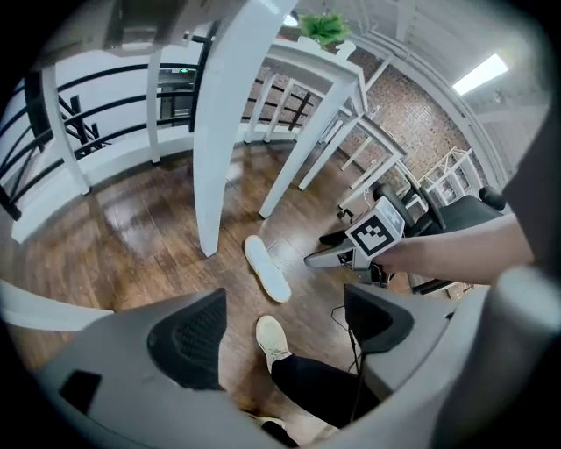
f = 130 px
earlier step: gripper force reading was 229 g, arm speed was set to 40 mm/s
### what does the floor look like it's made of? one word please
wood

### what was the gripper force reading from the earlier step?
the gripper force reading was 229 g.

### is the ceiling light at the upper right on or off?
switched on

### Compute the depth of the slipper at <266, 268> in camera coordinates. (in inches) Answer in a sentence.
The estimated depth of the slipper at <266, 268> from the camera is 24.9 inches.

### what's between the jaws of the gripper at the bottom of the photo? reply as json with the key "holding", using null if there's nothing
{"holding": null}

